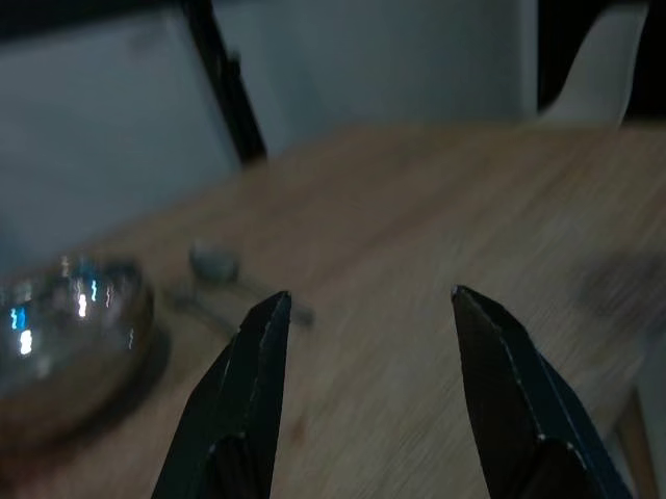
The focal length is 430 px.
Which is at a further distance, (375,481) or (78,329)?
(78,329)

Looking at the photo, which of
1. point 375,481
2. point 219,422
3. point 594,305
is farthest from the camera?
point 594,305

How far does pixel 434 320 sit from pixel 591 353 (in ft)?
0.329

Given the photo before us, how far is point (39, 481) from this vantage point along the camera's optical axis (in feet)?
0.916

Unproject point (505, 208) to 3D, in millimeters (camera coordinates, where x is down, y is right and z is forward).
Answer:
(-40, 171, 433)

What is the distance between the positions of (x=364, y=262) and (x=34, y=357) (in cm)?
28.1

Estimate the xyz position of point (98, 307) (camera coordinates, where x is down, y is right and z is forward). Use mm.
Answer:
(50, -200, 349)

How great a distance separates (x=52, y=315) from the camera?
0.350 metres

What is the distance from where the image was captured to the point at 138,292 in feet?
1.117

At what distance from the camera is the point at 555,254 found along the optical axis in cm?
34.3

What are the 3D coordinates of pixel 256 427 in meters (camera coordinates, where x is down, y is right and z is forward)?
(0.030, -0.014, 0.070)

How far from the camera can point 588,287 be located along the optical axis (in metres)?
0.298

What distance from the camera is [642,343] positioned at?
0.247 metres

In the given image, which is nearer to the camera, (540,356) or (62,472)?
(540,356)

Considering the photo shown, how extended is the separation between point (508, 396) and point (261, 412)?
0.145 ft

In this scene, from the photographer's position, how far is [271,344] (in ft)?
0.285

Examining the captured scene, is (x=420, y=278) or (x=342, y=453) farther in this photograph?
(x=420, y=278)

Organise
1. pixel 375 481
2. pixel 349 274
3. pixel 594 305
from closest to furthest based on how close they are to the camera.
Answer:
pixel 375 481
pixel 594 305
pixel 349 274

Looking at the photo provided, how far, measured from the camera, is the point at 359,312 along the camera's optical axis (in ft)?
1.118

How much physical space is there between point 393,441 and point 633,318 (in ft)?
0.557

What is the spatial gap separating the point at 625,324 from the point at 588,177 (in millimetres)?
240

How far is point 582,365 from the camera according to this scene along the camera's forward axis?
243mm

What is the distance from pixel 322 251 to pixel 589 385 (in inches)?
10.90
